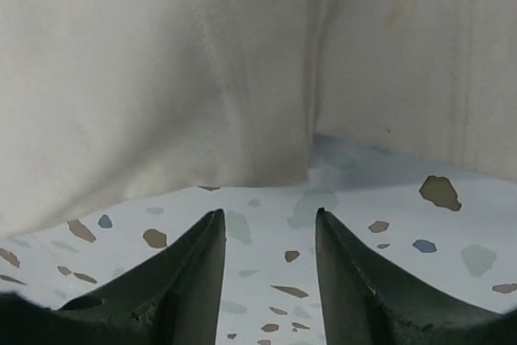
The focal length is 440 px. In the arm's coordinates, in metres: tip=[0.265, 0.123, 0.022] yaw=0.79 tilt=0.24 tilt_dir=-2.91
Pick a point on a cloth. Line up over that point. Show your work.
Cloth: at (81, 1)
Where the gripper would land: (278, 187)
Gap right in the image ~ -0.051 m
Gap up in the image ~ 0.069 m
Image right, in the arm's axes = (cos(yaw), sin(yaw)) = (cos(0.79), sin(0.79)) = (0.704, 0.710)
Image up, in the arm's axes = (-sin(yaw), cos(yaw)) = (-0.710, 0.704)
Move = gap right * image right + gap up * image up = -0.051 * (0.704, 0.710) + 0.069 * (-0.710, 0.704) = (-0.085, 0.012) m
Goal = tip + move = (0.265, 0.123) + (-0.085, 0.012) = (0.180, 0.135) m
Distance to move = sqrt((-0.085)**2 + 0.012**2) = 0.086 m
Already lined up (within 0.02 m)? 0.086 >= 0.02, so no
